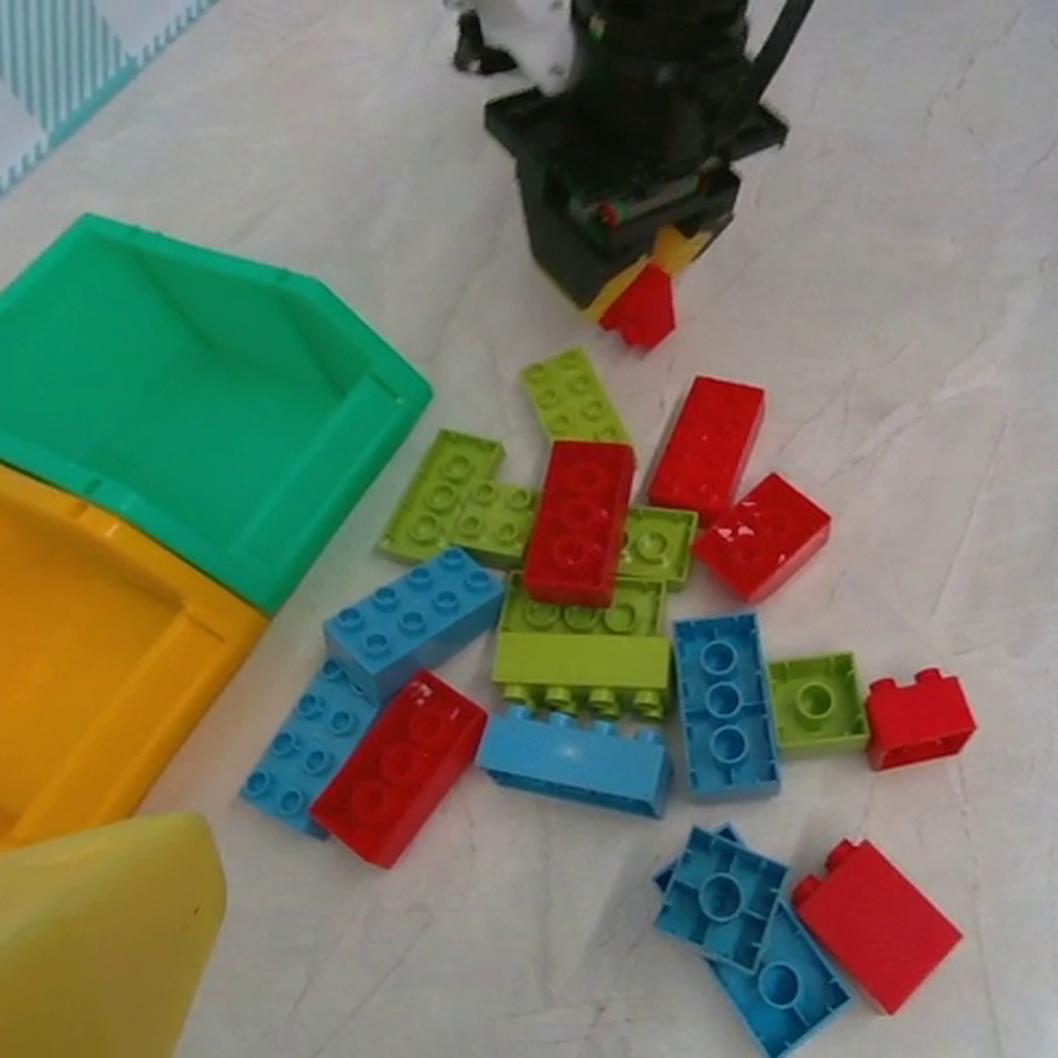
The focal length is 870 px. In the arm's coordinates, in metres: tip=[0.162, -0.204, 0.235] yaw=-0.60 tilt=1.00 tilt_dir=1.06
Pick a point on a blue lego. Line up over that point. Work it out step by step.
Blue lego: pixel (541, 754)
Going straight down, the gripper lands at: (734, 983)
Offset right in the picture ≈ -0.061 m
Offset up in the picture ≈ 0.070 m
Picture right, in the arm's axes = (cos(yaw), sin(yaw)) = (cos(-0.60), sin(-0.60)) = (0.825, -0.565)
Picture up, in the arm's axes = (-sin(yaw), cos(yaw)) = (0.565, 0.825)
Move = offset right * picture right + offset up * picture up = -0.061 * (0.825, -0.565) + 0.070 * (0.565, 0.825) = (-0.011, 0.092) m
New position = tip + move = (0.162, -0.204) + (-0.011, 0.092) = (0.151, -0.112) m
Length of the move = sqrt((-0.011)^2 + 0.092^2) = 0.093 m
Lined up already (within 0.02 m)? 0.093 >= 0.02, so no
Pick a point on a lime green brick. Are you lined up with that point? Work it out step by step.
Lime green brick: pixel (821, 715)
Going straight down, the gripper lands at: (734, 983)
Offset right in the picture ≈ 0.035 m
Offset up in the picture ≈ 0.086 m
Picture right, in the arm's axes = (cos(yaw), sin(yaw)) = (cos(-0.60), sin(-0.60)) = (0.825, -0.565)
Picture up, in the arm's axes = (-sin(yaw), cos(yaw)) = (0.565, 0.825)
Move = offset right * picture right + offset up * picture up = 0.035 * (0.825, -0.565) + 0.086 * (0.565, 0.825) = (0.077, 0.051) m
New position = tip + move = (0.162, -0.204) + (0.077, 0.051) = (0.239, -0.153) m
Length of the move = sqrt(0.077^2 + 0.051^2) = 0.092 m
Lined up (within 0.02 m)? 0.092 >= 0.02, so no
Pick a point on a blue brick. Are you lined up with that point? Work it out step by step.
Blue brick: pixel (419, 618)
Going straight down, the gripper lands at: (734, 983)
Offset right in the picture ≈ -0.110 m
Offset up in the picture ≈ 0.122 m
Picture right, in the arm's axes = (cos(yaw), sin(yaw)) = (cos(-0.60), sin(-0.60)) = (0.825, -0.565)
Picture up, in the arm's axes = (-sin(yaw), cos(yaw)) = (0.565, 0.825)
Move = offset right * picture right + offset up * picture up = -0.110 * (0.825, -0.565) + 0.122 * (0.565, 0.825) = (-0.022, 0.163) m
New position = tip + move = (0.162, -0.204) + (-0.022, 0.163) = (0.140, -0.041) m
Length of the move = sqrt((-0.022)^2 + 0.163^2) = 0.164 m
Lined up (within 0.02 m)? 0.164 >= 0.02, so no
